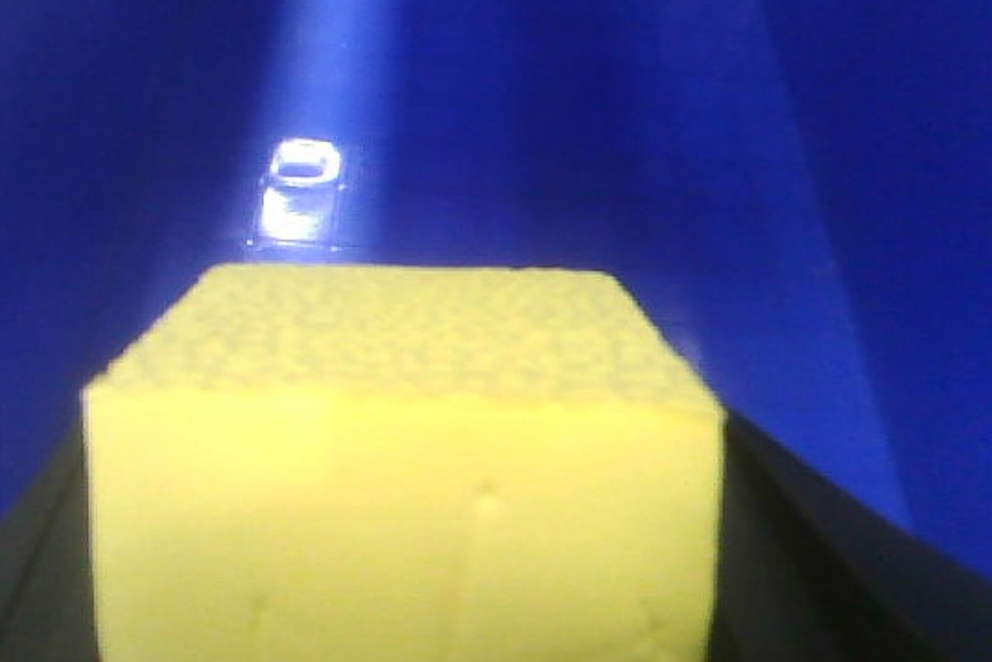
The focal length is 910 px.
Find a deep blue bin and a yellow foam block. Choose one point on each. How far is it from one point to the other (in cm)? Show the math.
Deep blue bin: at (664, 50), depth ≈ 48.2 cm
Yellow foam block: at (377, 480), depth ≈ 7.3 cm
Difference across the image ≈ 17.9 cm
Depth difference = 48.2 - 7.3 = 40.9 cm
Straight-line distance = sqrt(difference across the image^2 + depth difference^2) = sqrt(17.9^2 + 40.9^2) = 44.6 cm
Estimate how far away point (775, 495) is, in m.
0.082
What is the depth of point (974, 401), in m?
0.302
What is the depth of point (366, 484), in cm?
7.3
